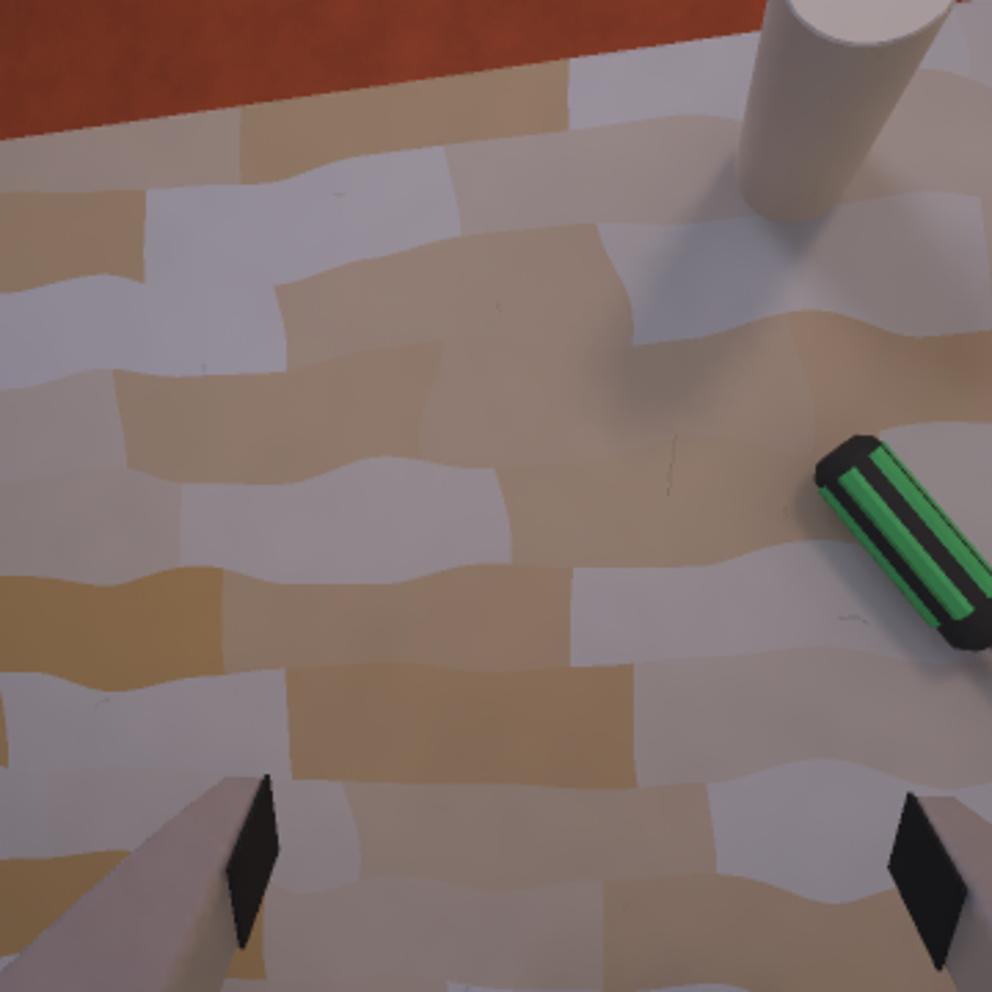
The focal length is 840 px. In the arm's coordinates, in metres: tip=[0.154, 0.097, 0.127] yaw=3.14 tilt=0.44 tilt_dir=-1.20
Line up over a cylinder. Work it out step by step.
Cylinder: pixel (825, 97)
Spot straight below the gripper: (621, 677)
Error right in the picture ≈ 0.037 m
Error up in the picture ≈ 0.121 m
Picture right, in the arm's axes = (cos(yaw), sin(yaw)) = (cos(3.14), sin(3.14)) = (-1.000, 0.002)
Picture up, in the arm's axes = (-sin(yaw), cos(yaw)) = (-0.002, -1.000)
Move = error right · picture right + error up · picture up = 0.037 · (-1.000, 0.002) + 0.121 · (-0.002, -1.000) = (-0.037, -0.121) m
New position = tip + move = (0.154, 0.097) + (-0.037, -0.121) = (0.117, -0.024) m
Distance to move = √((-0.037)² + (-0.121)²) = 0.127 m
Lined up before moving (within 0.02 m)? 0.127 ≥ 0.02, so no
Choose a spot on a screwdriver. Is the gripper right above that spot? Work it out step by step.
Screwdriver: pixel (979, 621)
Spot straight below the gripper: (621, 677)
Error right in the picture ≈ 0.081 m
Error up in the picture ≈ 0.022 m
Picture right, in the arm's axes = (cos(yaw), sin(yaw)) = (cos(3.14), sin(3.14)) = (-1.000, 0.002)
Picture up, in the arm's axes = (-sin(yaw), cos(yaw)) = (-0.002, -1.000)
Move = error right · picture right + error up · picture up = 0.081 · (-1.000, 0.002) + 0.022 · (-0.002, -1.000) = (-0.081, -0.022) m
New position = tip + move = (0.154, 0.097) + (-0.081, -0.022) = (0.073, 0.075) m
Distance to move = √((-0.081)² + (-0.022)²) = 0.084 m
Lined up (within 0.02 m)? 0.084 ≥ 0.02, so no
